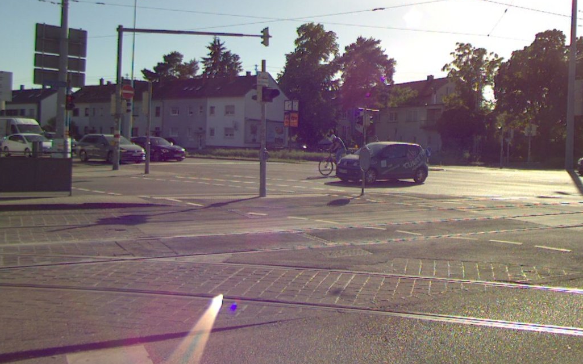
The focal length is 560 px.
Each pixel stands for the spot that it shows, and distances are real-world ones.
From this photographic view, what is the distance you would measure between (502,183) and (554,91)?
130 ft

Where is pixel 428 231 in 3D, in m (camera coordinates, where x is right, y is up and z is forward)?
(2.34, -0.82, 9.45)

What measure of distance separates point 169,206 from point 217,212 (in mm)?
1096

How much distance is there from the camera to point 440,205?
1336 centimetres

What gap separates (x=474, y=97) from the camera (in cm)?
6148

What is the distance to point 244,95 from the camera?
69.3 meters

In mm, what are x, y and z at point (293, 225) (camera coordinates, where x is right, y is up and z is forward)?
(52, -724, 10053)

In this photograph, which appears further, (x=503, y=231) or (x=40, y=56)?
(x=40, y=56)

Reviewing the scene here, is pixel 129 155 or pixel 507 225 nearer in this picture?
pixel 507 225

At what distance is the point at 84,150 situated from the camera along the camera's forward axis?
1227 inches

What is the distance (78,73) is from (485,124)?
46.3m

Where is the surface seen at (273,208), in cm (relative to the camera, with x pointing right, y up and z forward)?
(-38, -53, 1220)

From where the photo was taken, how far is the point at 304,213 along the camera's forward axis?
11.5 metres

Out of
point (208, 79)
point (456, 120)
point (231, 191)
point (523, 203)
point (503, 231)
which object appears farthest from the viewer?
point (208, 79)

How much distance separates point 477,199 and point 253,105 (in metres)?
57.5

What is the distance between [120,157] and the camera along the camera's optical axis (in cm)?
2966

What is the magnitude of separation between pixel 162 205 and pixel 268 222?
10.3 feet

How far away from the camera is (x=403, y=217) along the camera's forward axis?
36.4ft

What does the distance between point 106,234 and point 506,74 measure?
60.0m

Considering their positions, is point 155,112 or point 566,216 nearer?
point 566,216

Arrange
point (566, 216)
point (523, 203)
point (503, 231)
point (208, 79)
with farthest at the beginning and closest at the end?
point (208, 79) → point (523, 203) → point (566, 216) → point (503, 231)

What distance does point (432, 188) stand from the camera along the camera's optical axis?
1778 cm

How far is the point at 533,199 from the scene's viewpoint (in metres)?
15.2
